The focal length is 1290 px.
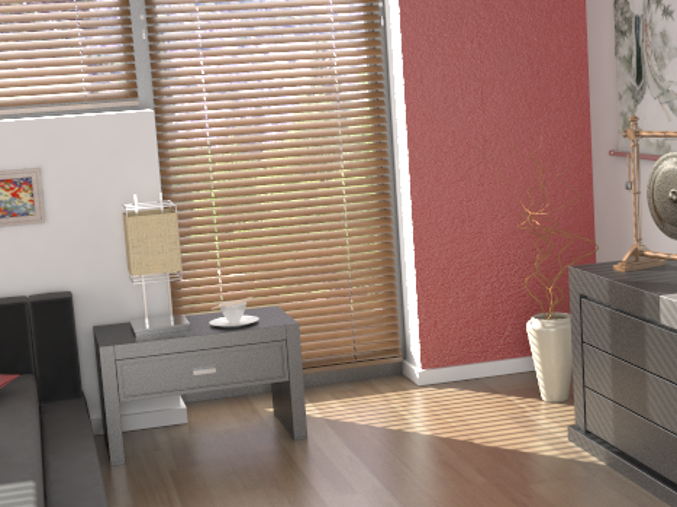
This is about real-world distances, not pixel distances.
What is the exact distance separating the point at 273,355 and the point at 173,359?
13.9 inches

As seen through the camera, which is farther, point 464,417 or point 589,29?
point 589,29

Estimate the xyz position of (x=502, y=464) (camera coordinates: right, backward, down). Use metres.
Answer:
(0.54, -4.18, 0.69)

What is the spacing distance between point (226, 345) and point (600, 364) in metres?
1.30

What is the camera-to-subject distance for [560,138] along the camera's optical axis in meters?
5.30

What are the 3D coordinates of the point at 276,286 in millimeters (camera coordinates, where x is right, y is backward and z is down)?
(-254, -5265, 134)

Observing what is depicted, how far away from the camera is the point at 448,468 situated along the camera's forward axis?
4176 millimetres

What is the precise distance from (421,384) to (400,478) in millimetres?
1185

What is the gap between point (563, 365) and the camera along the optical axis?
15.8ft

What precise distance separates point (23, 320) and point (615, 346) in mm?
2073

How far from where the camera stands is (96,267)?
4822 mm

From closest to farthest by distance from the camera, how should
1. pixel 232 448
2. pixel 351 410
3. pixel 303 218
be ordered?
pixel 232 448
pixel 351 410
pixel 303 218

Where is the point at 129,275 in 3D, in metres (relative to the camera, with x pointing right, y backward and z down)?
(-0.76, -4.73, 0.08)

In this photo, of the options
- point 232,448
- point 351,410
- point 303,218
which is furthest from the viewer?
point 303,218

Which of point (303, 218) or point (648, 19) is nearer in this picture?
point (648, 19)

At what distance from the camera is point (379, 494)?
397 cm

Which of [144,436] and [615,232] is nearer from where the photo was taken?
[144,436]

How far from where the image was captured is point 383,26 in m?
5.28

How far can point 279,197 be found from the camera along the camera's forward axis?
206 inches

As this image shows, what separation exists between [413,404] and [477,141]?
111 cm

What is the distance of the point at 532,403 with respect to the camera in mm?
4884

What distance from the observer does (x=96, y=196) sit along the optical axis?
15.7 ft

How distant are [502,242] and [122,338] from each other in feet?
5.45
